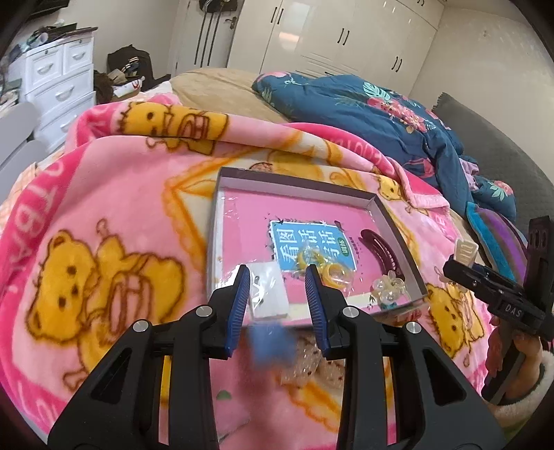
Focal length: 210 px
camera range to point x=306, y=219:
34 centimeters.
front-most of point x=172, y=294, point x=403, y=189:
Point x=172, y=294.
depth of point x=338, y=300:
8 centimeters.
estimated depth of point x=149, y=324:
6 centimeters.
distance from point x=403, y=189 to point x=149, y=324:
62 centimeters.
point x=246, y=68 depth (from camera):
201 centimeters.
measured depth of point x=416, y=307:
23 centimeters.
